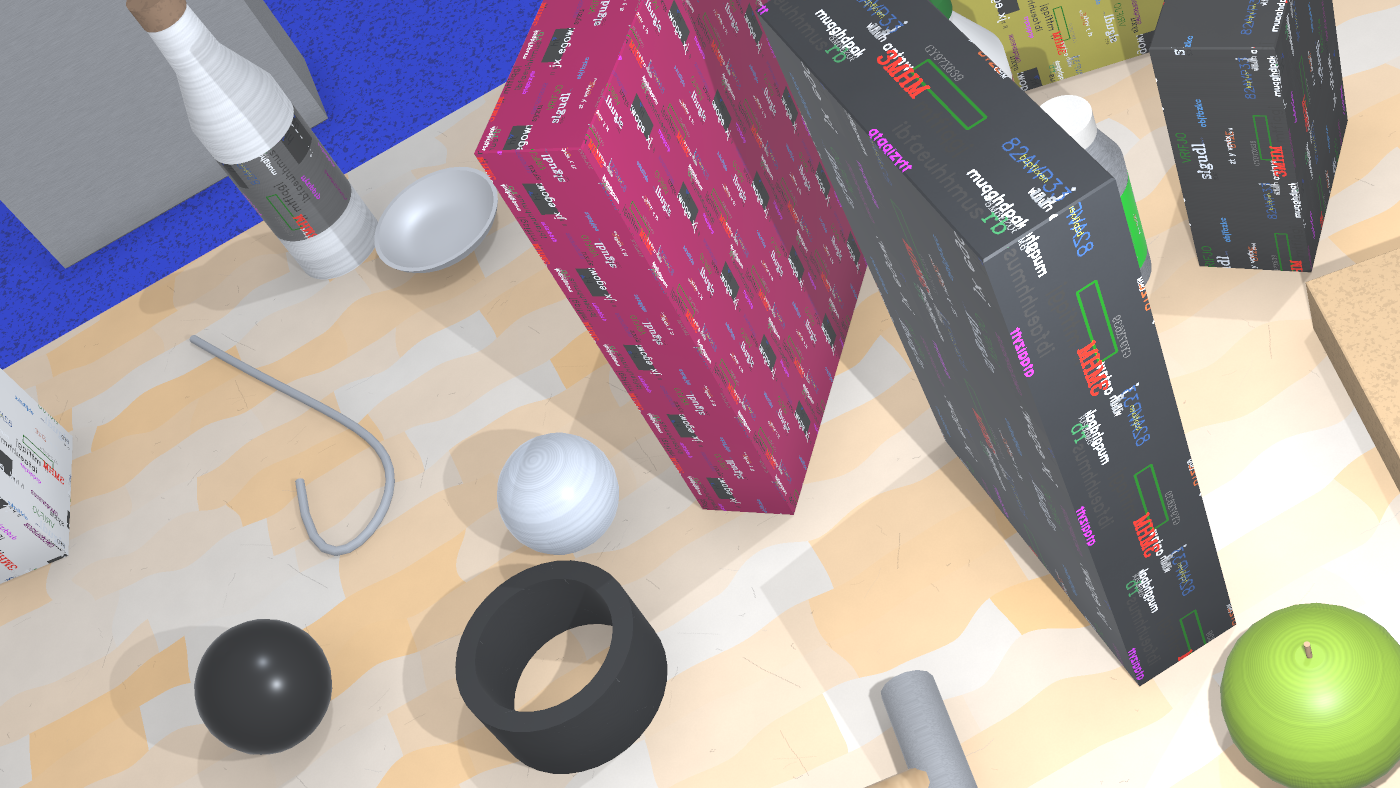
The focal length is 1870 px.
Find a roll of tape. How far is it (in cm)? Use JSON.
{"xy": [529, 627], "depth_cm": 99.1}
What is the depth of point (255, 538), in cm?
112.9
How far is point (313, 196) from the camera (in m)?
1.20
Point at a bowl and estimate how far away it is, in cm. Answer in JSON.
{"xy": [437, 220], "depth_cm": 123.9}
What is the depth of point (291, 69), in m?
2.31
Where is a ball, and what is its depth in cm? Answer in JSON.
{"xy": [557, 493], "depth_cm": 98.7}
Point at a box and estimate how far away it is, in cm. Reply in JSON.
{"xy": [1014, 310], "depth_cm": 66.1}
